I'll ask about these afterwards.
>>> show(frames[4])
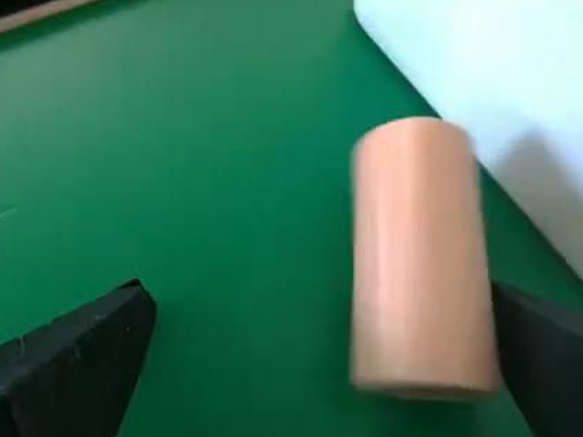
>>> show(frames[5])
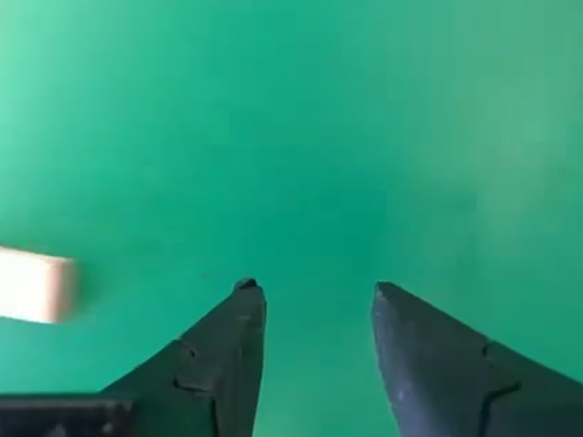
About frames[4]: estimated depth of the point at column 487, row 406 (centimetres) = 10.9
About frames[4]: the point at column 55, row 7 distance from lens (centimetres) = 14.3
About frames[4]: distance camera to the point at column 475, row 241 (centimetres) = 9.6
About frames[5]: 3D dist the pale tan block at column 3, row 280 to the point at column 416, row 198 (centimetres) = 21.2
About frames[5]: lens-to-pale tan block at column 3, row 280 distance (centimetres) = 22.9
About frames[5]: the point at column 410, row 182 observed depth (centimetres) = 21.1
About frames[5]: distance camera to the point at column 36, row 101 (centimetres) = 23.3
